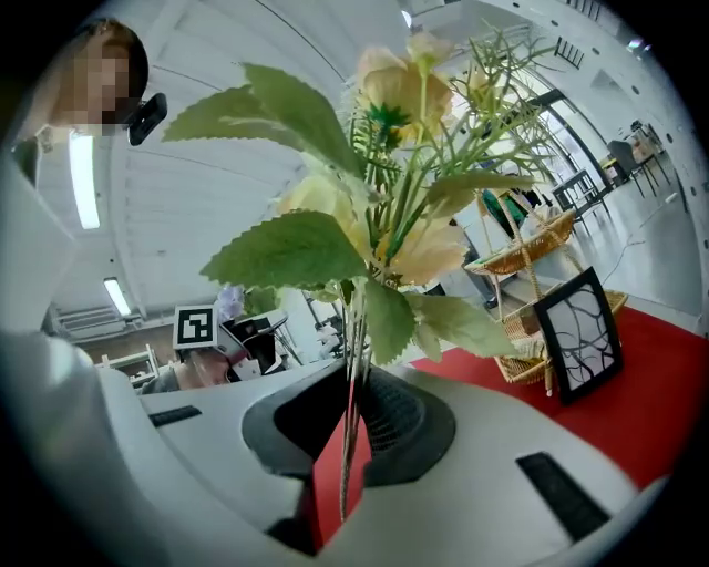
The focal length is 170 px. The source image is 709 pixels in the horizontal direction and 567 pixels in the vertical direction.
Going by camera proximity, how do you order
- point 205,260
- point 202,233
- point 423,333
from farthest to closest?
point 205,260
point 202,233
point 423,333

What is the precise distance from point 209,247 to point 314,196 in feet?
10.511

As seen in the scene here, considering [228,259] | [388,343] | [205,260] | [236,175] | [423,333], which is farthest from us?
[205,260]

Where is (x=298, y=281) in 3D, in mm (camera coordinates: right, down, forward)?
(-25, 0, 72)

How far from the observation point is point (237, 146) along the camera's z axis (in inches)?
46.69

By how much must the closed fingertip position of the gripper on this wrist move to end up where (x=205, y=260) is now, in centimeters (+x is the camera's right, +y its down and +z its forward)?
(-266.2, -41.7, 227.6)

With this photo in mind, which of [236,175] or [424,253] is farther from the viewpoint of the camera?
[236,175]

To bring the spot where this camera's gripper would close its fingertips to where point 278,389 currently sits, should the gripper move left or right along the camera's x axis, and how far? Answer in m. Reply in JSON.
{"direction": "left", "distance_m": 0.028}

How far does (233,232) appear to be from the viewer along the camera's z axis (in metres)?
2.254

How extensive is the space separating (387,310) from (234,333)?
257mm

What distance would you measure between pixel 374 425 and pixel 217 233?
2.995 m

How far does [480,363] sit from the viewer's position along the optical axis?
321 millimetres

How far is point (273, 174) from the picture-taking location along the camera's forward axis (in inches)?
69.21

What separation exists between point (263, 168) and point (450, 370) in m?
2.398

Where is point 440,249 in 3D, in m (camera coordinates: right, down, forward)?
(0.056, -0.021, 0.103)

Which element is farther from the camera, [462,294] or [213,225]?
[462,294]

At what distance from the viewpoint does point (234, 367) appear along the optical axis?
200 millimetres

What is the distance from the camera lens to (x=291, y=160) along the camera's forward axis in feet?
5.607

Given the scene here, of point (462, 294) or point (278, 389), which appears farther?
point (462, 294)

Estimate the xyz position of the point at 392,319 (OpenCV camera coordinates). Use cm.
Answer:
(1.9, 2.0, 8.5)

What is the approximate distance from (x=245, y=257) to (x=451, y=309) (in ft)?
0.392

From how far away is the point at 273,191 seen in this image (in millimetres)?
2007

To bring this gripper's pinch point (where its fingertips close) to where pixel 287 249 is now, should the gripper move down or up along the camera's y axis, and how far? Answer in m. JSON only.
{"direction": "up", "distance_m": 0.067}

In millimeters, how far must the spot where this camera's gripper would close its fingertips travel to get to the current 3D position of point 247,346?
216

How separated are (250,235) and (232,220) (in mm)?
2783

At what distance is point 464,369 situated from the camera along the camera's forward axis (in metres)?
0.340

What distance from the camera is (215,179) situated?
1.354m
